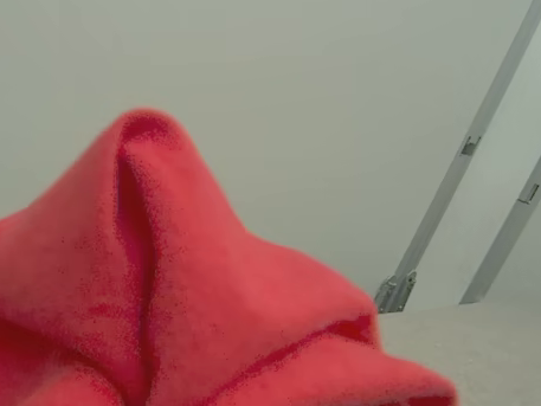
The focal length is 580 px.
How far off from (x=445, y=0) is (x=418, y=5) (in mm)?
67

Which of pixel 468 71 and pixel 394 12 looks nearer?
pixel 394 12

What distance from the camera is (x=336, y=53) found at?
0.797 metres

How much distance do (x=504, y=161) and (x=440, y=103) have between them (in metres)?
0.139

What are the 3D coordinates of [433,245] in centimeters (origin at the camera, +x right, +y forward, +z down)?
(28.4, 111.2, 7.9)

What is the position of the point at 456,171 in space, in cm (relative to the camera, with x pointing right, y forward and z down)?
(32.1, 112.4, -5.4)

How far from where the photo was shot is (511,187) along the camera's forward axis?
1029 mm

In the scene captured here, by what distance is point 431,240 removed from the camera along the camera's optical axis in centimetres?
111.8

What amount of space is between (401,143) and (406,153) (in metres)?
0.025

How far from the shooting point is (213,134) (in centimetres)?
69.8

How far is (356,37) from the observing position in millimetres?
812

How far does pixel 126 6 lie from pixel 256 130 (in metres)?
0.258

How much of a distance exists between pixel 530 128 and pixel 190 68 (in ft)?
2.034

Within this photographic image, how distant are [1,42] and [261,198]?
1.439 ft

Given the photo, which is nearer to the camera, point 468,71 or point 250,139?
point 250,139

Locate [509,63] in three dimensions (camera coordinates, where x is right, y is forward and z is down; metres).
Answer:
(0.381, 1.060, -0.226)

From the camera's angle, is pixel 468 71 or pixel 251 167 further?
pixel 468 71

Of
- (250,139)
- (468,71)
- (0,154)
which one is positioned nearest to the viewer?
(0,154)

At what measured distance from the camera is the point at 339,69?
2.674 feet

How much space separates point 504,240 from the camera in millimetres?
1022

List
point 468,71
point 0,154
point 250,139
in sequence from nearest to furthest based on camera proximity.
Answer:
1. point 0,154
2. point 250,139
3. point 468,71

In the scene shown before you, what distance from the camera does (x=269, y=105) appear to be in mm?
750

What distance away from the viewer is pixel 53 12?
48.8cm
